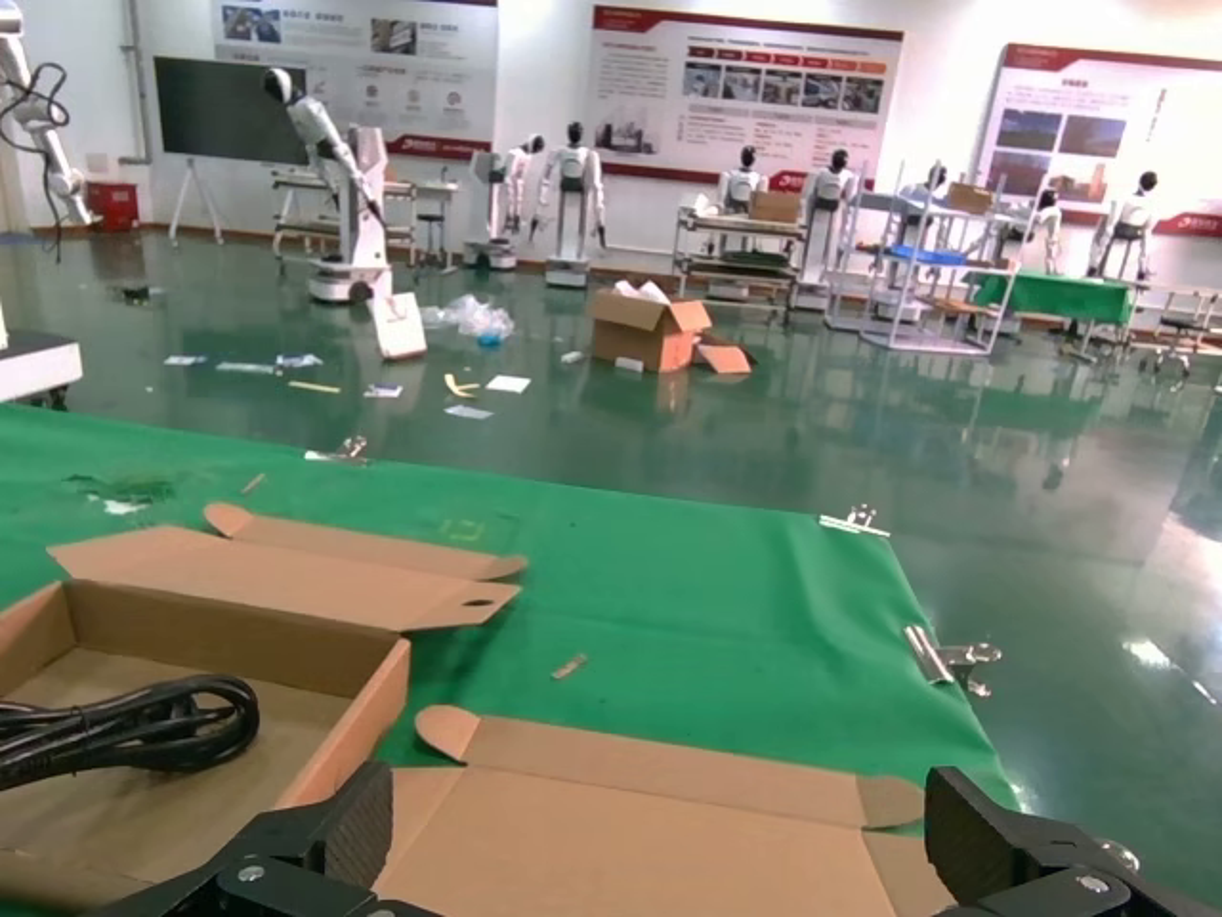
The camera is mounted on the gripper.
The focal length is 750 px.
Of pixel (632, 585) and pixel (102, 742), pixel (102, 742) is higher.
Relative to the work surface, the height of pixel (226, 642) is 0.025 m.
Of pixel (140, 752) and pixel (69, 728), pixel (140, 752) is lower.
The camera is 0.336 m above the work surface.
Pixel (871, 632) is 0.000 m above the work surface.
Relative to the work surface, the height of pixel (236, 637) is 0.030 m.
